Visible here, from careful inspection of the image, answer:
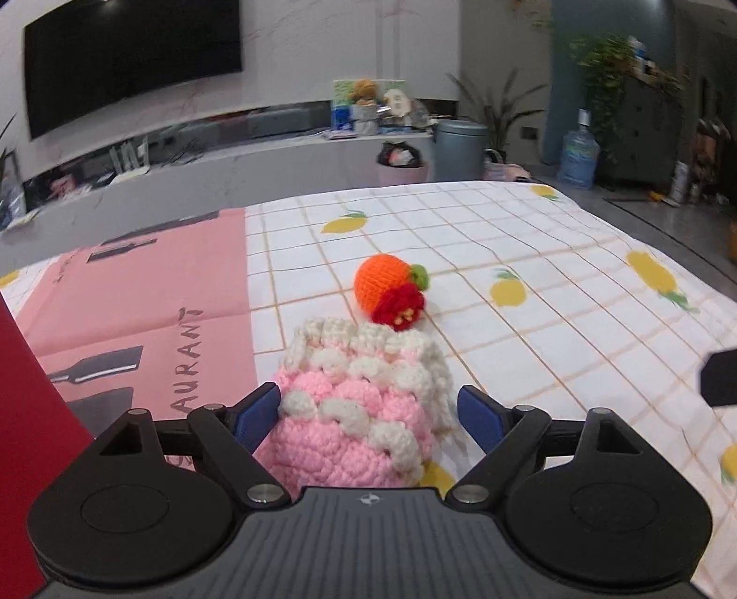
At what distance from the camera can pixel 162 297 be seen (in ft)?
0.812

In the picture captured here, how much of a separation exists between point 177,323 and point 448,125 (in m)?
1.498

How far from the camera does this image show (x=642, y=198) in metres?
2.009

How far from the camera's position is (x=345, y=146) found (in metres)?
1.455

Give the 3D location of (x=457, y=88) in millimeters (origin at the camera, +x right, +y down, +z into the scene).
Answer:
(504, -1198, 1683)

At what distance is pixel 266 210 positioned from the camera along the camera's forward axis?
0.384 metres

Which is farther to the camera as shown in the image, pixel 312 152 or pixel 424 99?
pixel 424 99

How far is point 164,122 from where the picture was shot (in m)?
1.310

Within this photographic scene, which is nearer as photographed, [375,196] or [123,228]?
[375,196]

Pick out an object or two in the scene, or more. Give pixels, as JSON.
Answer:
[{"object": "pink pouch", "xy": [353, 408]}]

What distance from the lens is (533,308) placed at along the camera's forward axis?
230 millimetres

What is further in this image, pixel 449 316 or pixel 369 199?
pixel 369 199

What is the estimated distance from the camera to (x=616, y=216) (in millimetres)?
1638

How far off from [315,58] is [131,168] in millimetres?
1028

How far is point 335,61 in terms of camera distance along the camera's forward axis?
1.427 meters

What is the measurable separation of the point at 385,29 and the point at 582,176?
157.2 cm

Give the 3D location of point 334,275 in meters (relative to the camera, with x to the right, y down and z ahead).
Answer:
(-0.026, -0.018, 0.268)

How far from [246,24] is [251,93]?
36.9 cm
